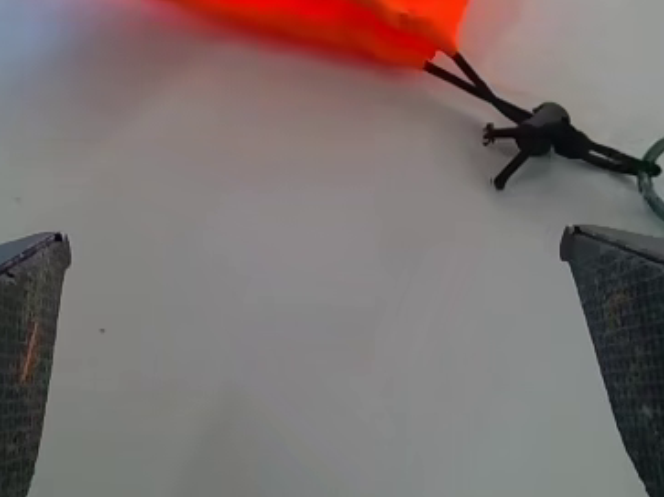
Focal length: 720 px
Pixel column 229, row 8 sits 0.207 m from the camera.
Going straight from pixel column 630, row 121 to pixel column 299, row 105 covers 0.093 m.
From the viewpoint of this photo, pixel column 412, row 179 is 0.191 m away.
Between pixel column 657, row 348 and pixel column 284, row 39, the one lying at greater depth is pixel column 284, row 39.
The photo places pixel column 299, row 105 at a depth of 0.204 m.
